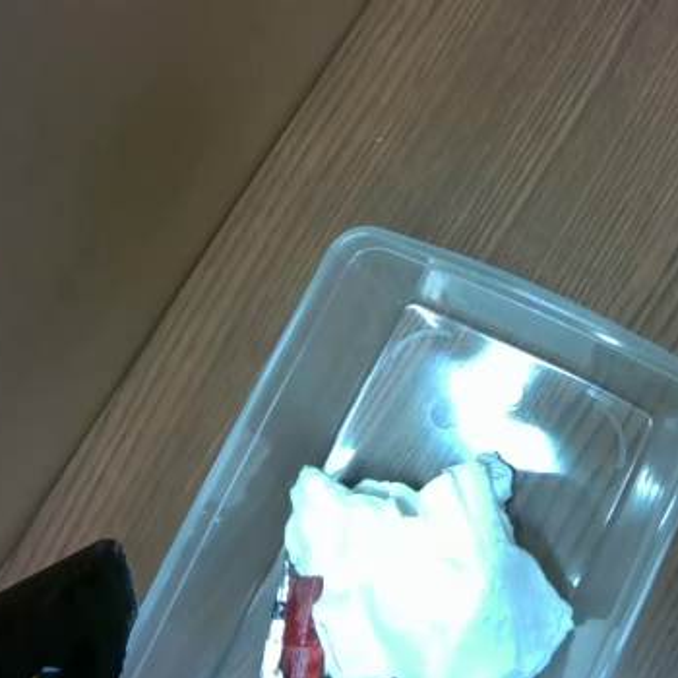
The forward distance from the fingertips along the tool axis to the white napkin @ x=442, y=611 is 158 millimeters.
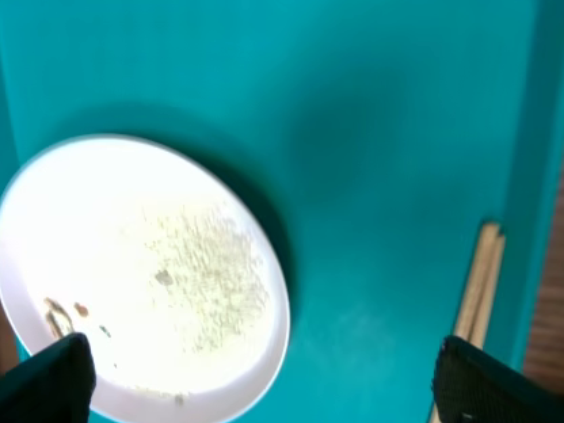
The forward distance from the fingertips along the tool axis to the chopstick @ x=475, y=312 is 110 millimeters.
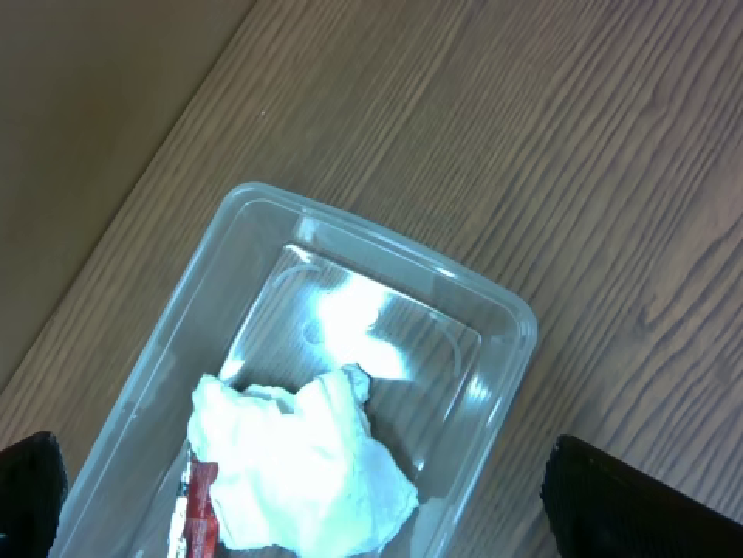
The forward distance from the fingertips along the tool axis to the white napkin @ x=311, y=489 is 159 millimeters.
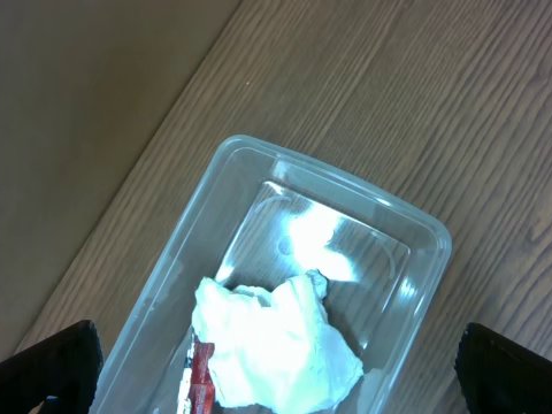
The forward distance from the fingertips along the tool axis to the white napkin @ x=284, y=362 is 159 millimeters.
